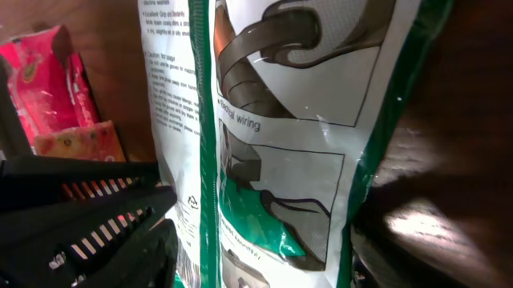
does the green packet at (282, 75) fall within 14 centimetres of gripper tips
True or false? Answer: true
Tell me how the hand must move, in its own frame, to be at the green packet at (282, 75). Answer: 0.9 centimetres right, 5.7 centimetres up, 0.9 centimetres forward
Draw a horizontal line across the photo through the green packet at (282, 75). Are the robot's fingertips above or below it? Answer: below
